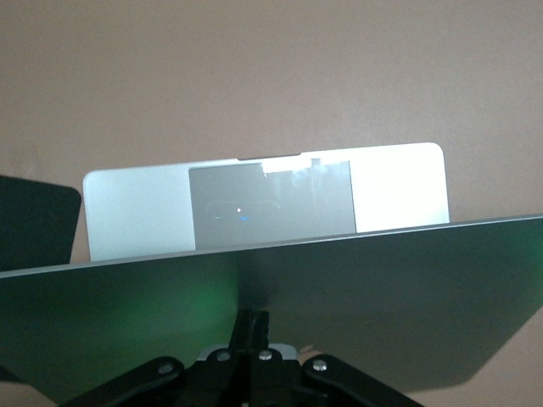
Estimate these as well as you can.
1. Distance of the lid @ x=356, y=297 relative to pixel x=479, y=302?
roughly 8.1 centimetres
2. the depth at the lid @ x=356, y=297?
roughly 17.0 centimetres
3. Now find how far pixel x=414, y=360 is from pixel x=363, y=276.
roughly 11.9 centimetres
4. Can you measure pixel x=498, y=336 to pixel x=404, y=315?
roughly 9.6 centimetres
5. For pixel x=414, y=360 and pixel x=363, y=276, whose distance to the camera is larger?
pixel x=414, y=360
